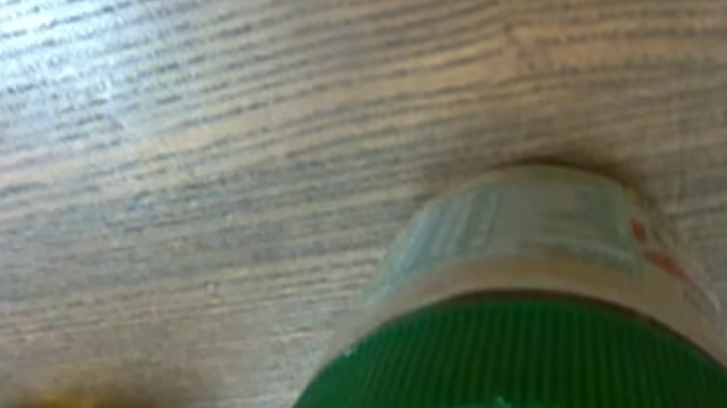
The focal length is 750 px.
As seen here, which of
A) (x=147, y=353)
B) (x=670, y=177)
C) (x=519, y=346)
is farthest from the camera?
(x=147, y=353)

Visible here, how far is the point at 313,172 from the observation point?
15.4 cm

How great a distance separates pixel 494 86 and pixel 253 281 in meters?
0.07

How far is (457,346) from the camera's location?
77 mm

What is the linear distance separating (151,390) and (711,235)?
12.9cm

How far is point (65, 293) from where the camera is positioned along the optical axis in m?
0.18

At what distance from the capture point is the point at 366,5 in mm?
141

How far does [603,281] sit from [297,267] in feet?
0.28

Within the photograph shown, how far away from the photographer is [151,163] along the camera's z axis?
16.3 centimetres

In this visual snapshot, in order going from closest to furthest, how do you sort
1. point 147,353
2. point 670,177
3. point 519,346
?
point 519,346, point 670,177, point 147,353

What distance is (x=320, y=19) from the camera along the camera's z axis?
0.472ft

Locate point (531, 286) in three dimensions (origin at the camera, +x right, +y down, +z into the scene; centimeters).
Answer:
(2.0, 1.0, 8.7)

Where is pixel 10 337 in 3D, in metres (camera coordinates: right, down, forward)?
(-0.079, 0.031, 0.186)

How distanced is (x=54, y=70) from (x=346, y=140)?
0.06 metres

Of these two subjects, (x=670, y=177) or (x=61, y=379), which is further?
(x=61, y=379)

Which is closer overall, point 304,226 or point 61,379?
point 304,226

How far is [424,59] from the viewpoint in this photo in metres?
0.14

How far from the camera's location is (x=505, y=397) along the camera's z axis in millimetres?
67

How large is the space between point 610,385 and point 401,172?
0.278 feet

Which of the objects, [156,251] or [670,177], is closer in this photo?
[670,177]

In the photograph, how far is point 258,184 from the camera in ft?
0.52

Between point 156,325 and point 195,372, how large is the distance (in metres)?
0.01

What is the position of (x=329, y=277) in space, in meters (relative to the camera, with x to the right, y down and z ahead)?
(-0.006, 0.015, 0.161)
